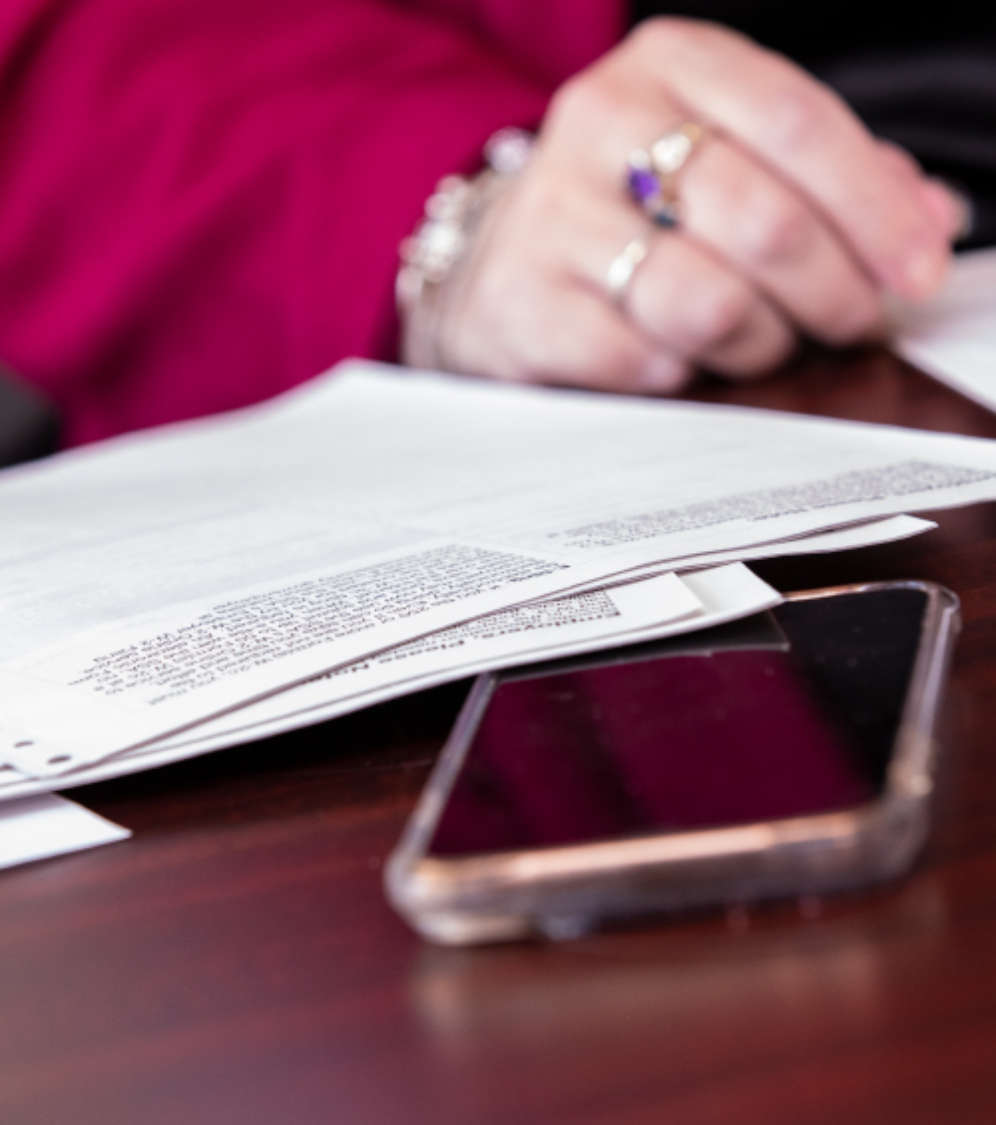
Need depth of the silver ring at (624, 269) from the camera. Measure in inches. Answer in a sentence. It's 17.3 inches away.
Hey, which is nearer the camera, the ring with purple gemstone at (660, 174) or point (582, 570)? Answer in a sentence. Point (582, 570) is closest.
I want to know how far the smartphone at (688, 773) is from the silver ring at (624, 269). Measure in inches. Tell me briefly. Somewhere around 8.3 inches.
What distance is the beaded bracelet at (451, 243) from the camera at? Measure in inches. Tell me briefly. Somewhere near 19.0 inches.
Distance of point (530, 52) from the lens? Measure in inches. Answer in a sentence. That's 23.1 inches.
